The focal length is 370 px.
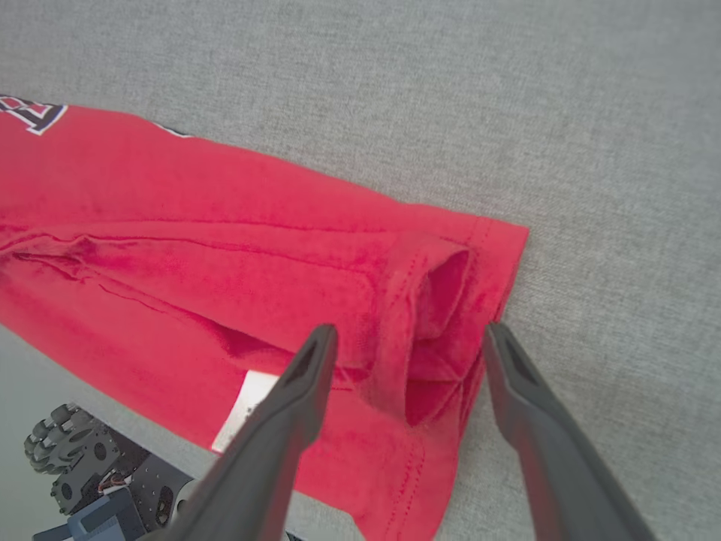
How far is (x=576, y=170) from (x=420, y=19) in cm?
7.8

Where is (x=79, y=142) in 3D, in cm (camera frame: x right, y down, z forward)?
(-13.0, -5.9, 18.8)

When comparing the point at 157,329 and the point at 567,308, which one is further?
the point at 157,329

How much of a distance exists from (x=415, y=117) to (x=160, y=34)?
13.4 centimetres

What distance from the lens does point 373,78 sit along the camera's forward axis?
0.465ft

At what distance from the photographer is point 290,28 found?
0.158 m

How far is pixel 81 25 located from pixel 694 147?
284mm

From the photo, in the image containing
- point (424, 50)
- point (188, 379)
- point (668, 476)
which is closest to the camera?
point (668, 476)

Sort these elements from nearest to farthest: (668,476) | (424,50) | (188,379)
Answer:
(668,476), (424,50), (188,379)

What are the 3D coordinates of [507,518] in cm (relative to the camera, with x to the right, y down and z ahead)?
(5.2, 8.9, 11.9)

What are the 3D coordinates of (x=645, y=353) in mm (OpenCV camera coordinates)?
(89, 26, 104)

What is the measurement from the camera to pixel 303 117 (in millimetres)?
152

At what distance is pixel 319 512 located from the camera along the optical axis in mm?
148

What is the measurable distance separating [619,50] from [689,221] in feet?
0.191

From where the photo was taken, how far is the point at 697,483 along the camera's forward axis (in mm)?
96

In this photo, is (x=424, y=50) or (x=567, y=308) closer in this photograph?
(x=567, y=308)

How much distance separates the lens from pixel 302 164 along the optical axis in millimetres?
151

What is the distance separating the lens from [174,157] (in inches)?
6.64

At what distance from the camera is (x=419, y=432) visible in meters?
0.128

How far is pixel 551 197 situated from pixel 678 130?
4.1 centimetres

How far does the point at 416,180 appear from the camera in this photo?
0.133 m

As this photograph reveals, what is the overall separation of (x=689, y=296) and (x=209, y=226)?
172 millimetres

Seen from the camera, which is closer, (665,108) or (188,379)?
(665,108)
